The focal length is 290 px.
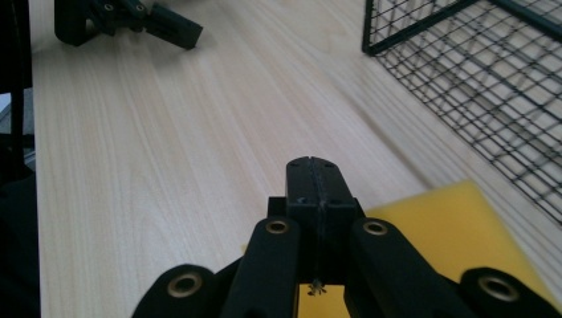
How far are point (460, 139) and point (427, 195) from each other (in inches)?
1.66

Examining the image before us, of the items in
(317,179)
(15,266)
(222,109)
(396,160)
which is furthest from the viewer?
(15,266)

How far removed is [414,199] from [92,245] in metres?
0.192

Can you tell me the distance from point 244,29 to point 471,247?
0.233 m

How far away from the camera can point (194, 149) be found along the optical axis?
0.199 m

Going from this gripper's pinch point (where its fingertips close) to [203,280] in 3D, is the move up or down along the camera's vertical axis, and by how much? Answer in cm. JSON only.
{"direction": "down", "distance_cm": 1.7}

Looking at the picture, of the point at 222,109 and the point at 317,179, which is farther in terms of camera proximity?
the point at 222,109

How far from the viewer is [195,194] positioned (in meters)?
0.181

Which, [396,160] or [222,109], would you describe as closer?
[396,160]

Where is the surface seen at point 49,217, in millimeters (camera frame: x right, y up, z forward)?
(-155, -40, 192)

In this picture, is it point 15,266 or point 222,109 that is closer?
point 222,109

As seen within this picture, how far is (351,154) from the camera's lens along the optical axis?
177mm

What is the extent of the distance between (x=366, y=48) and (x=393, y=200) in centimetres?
11.8

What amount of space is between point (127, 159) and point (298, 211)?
0.570ft

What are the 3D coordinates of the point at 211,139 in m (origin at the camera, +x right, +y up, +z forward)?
(-0.048, 0.013, 0.201)

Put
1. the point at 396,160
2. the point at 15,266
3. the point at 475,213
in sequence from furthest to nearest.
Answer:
1. the point at 15,266
2. the point at 396,160
3. the point at 475,213

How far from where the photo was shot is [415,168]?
165mm

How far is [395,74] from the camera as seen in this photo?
20.0cm

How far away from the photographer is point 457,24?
21.0 centimetres

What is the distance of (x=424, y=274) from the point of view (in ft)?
0.177

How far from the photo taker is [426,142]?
17.2 centimetres

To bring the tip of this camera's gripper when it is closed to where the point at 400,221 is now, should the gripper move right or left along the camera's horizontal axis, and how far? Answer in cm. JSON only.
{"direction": "right", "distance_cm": 5.5}

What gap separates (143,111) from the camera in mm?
227

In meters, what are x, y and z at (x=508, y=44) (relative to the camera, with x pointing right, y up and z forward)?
(0.153, 0.077, 0.193)

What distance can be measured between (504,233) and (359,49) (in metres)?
0.151

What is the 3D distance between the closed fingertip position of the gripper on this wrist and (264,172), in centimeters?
7.1

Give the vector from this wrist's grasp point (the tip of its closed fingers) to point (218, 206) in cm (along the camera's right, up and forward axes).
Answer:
(-4.7, -2.2, 6.3)
